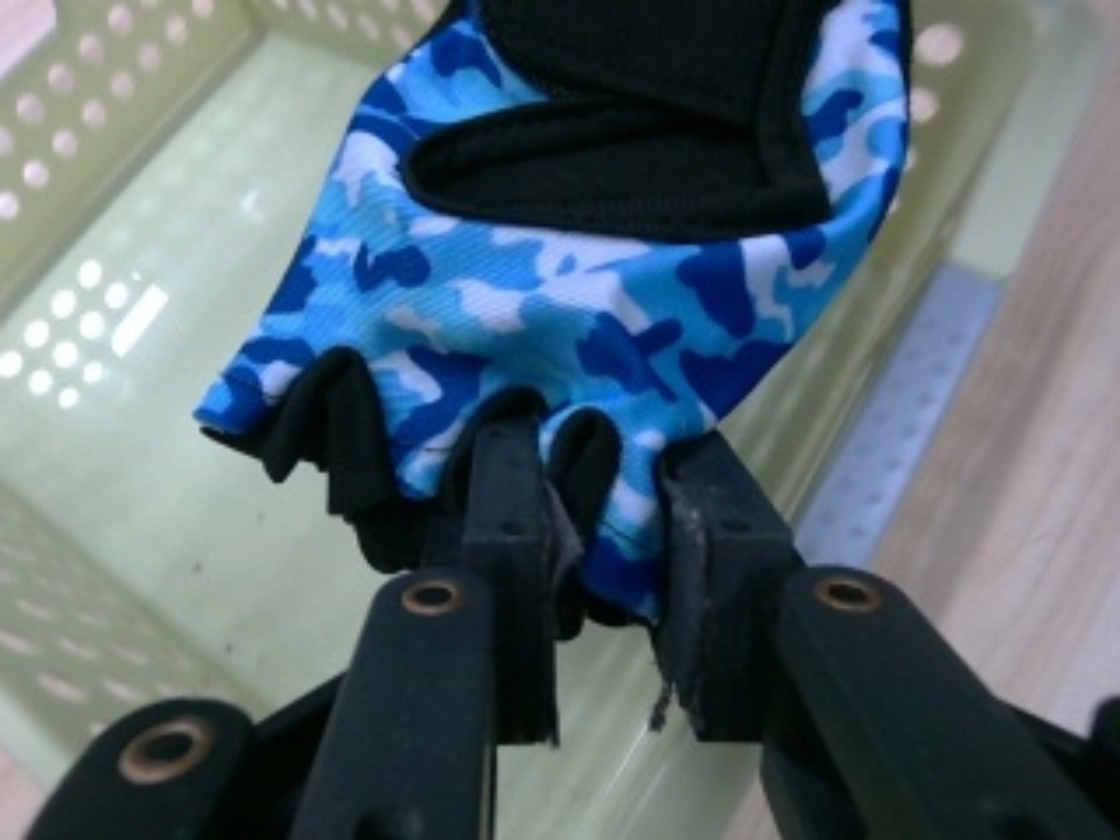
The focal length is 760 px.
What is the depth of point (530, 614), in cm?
7.3
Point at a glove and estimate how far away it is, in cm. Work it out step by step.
Pixel: (610, 183)
Opposite edges: (351, 120), (774, 359)
Apparent size = sqrt((774 - 351)**2 + (359 - 120)**2) = 486 px
Real size ~ 6.0 cm
Depth = focal length * real size / apparent size = 760 * 6.0 / 486 = 9.4 cm
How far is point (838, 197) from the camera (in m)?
0.083
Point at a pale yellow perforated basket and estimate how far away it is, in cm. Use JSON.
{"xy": [33, 278], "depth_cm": 27.2}
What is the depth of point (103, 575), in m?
0.212
